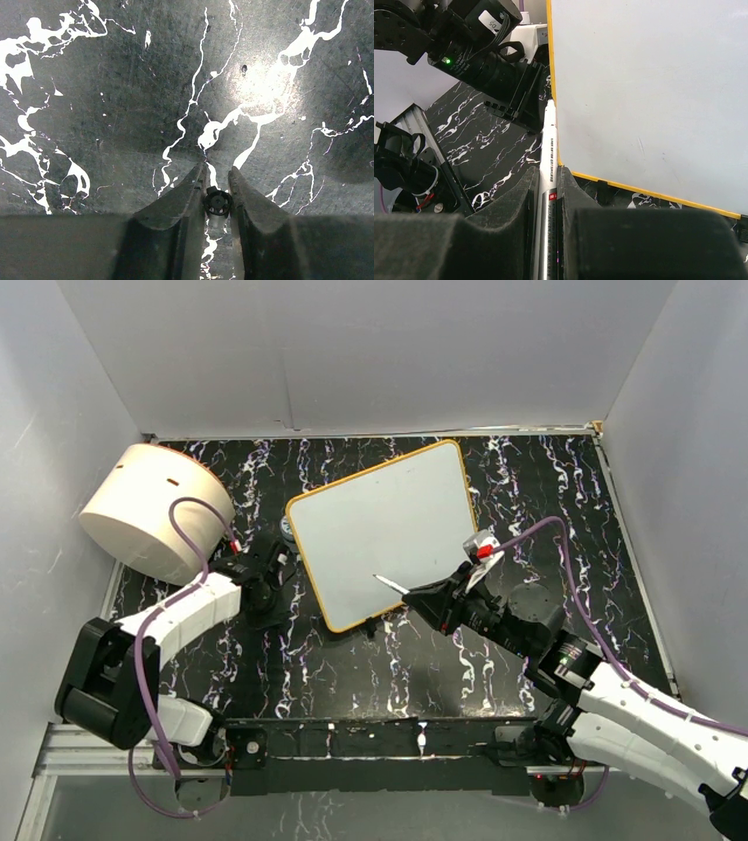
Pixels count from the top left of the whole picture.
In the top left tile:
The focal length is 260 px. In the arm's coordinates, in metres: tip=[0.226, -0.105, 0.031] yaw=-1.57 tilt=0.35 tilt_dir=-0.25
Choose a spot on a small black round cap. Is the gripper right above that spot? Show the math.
Small black round cap: pixel (217, 200)
Going straight down, the gripper lands at: (214, 152)
Gap right in the picture ≈ -0.002 m
Gap up in the picture ≈ 0.010 m (measured in the arm's xy plane; from this camera angle, the point appears below the landing spot)
Picture right, in the arm's axes = (cos(yaw), sin(yaw)) = (cos(-1.57), sin(-1.57)) = (0.001, -1.000)
Picture up, in the arm's axes = (-sin(yaw), cos(yaw)) = (1.000, 0.001)
Move = gap right × picture right + gap up × picture up = -0.002 × (0.001, -1.000) + 0.010 × (1.000, 0.001) = (0.010, 0.002) m
Goal = tip + move = (0.226, -0.105) + (0.010, 0.002) = (0.236, -0.103) m
Distance to move = √(0.010² + 0.002²) = 0.010 m
Lined up (within 0.02 m)? 0.010 < 0.02, so yes
